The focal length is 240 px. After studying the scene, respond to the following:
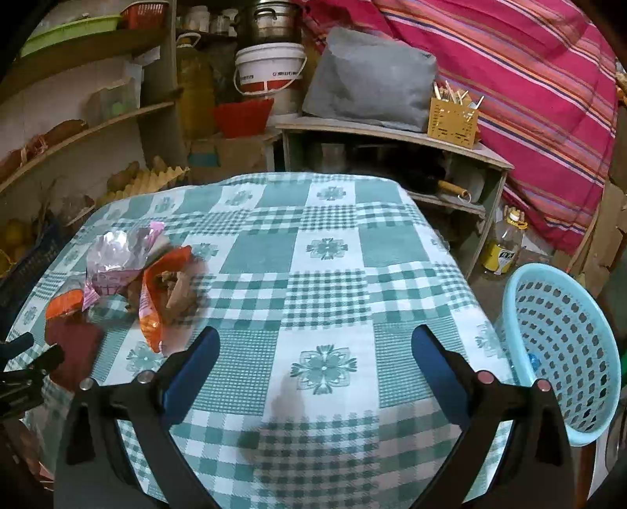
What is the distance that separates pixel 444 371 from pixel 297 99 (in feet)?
3.446

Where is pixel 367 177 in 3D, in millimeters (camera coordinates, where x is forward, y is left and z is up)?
(444, -102, 153)

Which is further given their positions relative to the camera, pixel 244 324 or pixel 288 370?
pixel 244 324

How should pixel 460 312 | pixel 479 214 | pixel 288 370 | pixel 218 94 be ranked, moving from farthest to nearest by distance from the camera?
1. pixel 218 94
2. pixel 479 214
3. pixel 460 312
4. pixel 288 370

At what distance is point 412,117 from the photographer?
2.072 ft

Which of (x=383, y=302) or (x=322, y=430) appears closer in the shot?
(x=322, y=430)

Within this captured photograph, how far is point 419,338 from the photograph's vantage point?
100mm

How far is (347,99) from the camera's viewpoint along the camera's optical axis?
2.337ft

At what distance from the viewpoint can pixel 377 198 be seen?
0.386 meters

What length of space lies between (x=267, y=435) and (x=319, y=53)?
1.270 m

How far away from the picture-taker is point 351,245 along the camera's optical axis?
0.955ft

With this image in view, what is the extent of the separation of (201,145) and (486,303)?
4.104 feet

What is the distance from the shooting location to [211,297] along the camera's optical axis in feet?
0.740

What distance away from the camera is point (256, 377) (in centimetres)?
16.3

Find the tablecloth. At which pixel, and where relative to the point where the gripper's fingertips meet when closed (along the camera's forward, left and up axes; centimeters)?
[329,251], offset (15.3, -1.6, 4.3)

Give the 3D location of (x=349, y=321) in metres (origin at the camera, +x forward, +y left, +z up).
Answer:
(0.204, -0.030, -0.057)

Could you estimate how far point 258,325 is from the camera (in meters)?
0.202

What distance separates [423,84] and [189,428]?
0.897 m
